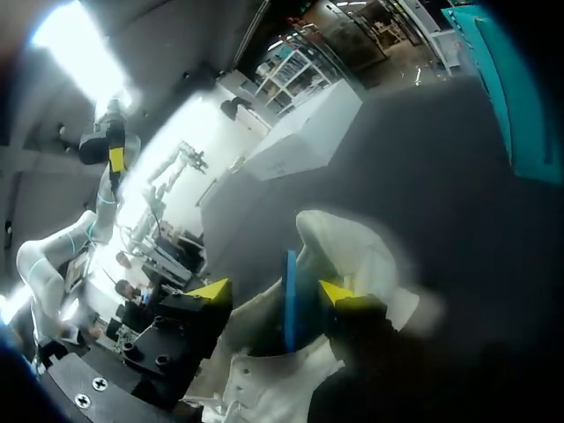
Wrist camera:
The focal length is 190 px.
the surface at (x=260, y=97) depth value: 4.45m
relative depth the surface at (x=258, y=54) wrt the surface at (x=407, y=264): 3.40m
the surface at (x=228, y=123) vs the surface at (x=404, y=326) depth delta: 4.18m
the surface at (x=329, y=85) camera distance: 2.69m
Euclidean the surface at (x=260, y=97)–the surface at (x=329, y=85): 2.43m
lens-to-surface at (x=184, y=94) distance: 3.62m
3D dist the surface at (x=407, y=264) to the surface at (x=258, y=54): 5.46m
